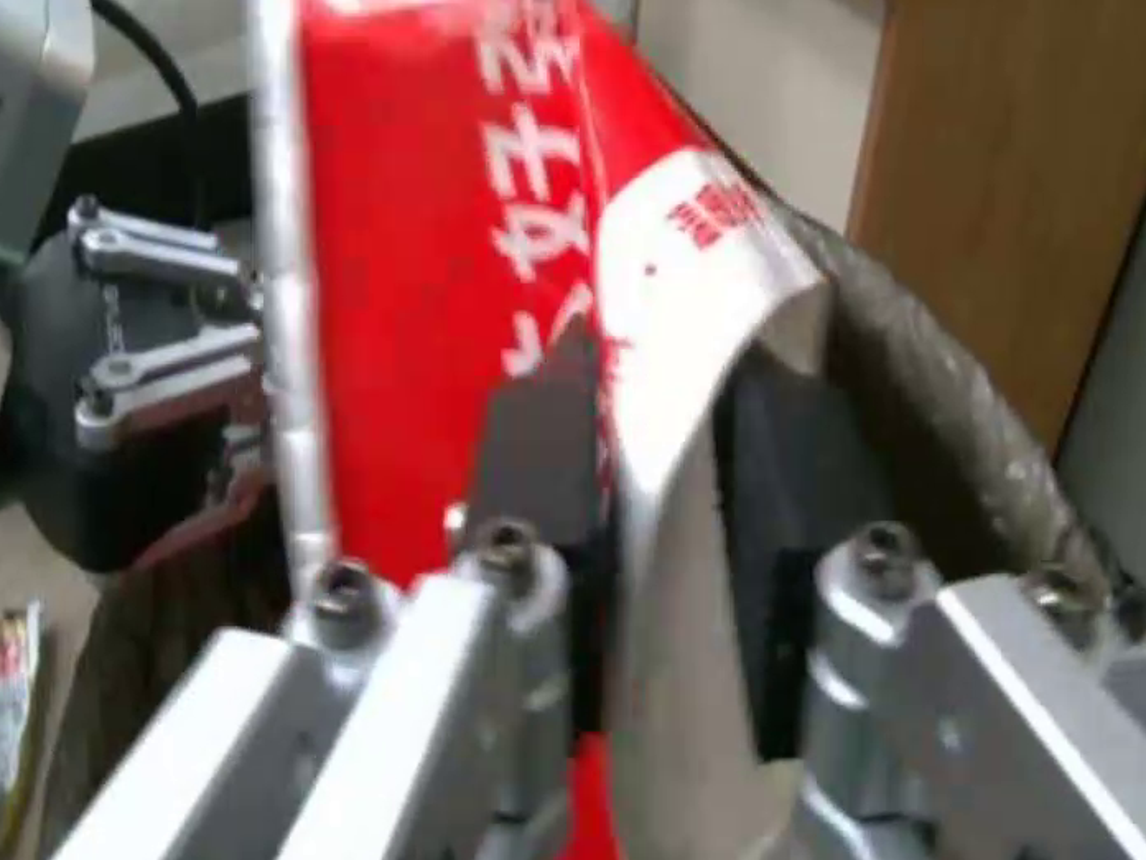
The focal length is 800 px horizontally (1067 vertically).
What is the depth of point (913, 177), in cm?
55.6
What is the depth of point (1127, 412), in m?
0.72
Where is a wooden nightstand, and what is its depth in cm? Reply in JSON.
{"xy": [944, 68], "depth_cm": 52.4}
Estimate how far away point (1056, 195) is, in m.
0.62
